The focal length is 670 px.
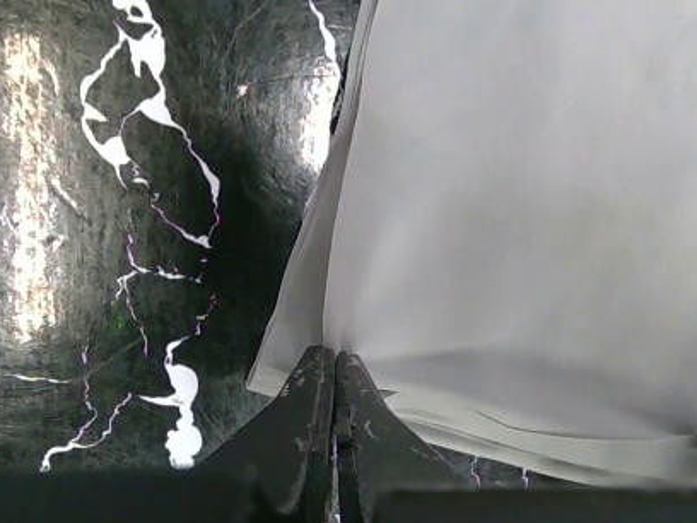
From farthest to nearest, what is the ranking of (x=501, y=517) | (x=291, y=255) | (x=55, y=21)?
(x=291, y=255) > (x=55, y=21) > (x=501, y=517)

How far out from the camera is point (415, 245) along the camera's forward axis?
0.154 m

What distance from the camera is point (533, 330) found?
16.7 cm

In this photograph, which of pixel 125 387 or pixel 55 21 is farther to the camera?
pixel 125 387

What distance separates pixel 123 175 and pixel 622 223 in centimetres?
11.7

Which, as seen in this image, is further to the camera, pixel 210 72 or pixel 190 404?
pixel 190 404

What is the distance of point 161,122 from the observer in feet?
0.447

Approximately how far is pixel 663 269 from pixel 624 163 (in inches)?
1.25

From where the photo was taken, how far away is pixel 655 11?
0.489ft

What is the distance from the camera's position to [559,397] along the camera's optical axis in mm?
176

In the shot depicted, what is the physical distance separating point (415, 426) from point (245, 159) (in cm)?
7.1

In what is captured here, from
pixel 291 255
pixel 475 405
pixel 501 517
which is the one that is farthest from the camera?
pixel 475 405

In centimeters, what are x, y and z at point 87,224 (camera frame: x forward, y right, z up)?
(13.9, -5.4, 0.8)

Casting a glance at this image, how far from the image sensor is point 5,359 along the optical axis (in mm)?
143

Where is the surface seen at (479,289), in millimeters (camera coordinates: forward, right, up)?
(161, 31, -7)

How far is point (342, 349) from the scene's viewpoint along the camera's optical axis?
0.518 ft

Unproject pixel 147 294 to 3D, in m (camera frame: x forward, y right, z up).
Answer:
(0.146, -0.044, -0.007)

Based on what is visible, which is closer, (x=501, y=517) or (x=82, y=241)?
(x=501, y=517)

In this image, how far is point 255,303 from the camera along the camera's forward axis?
15.2 cm

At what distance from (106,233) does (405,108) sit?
0.069m

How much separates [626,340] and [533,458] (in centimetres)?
4.1

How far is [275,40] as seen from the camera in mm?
136
